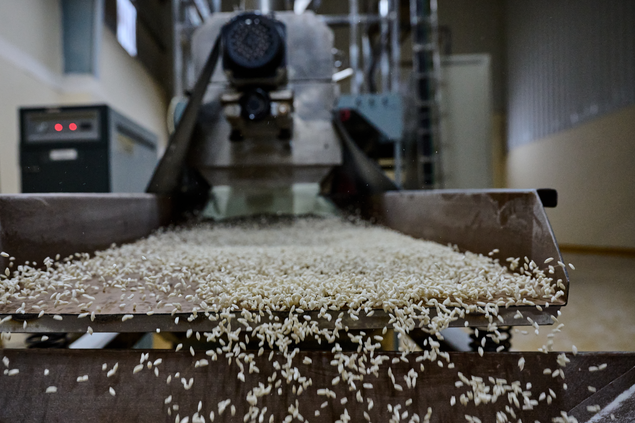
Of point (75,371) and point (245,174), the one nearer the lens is point (75,371).
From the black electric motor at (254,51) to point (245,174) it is 349 mm.
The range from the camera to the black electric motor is 1015 mm.
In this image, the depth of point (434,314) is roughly 551 mm.
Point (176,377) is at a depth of 534 mm.
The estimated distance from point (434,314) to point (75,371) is 432 mm.
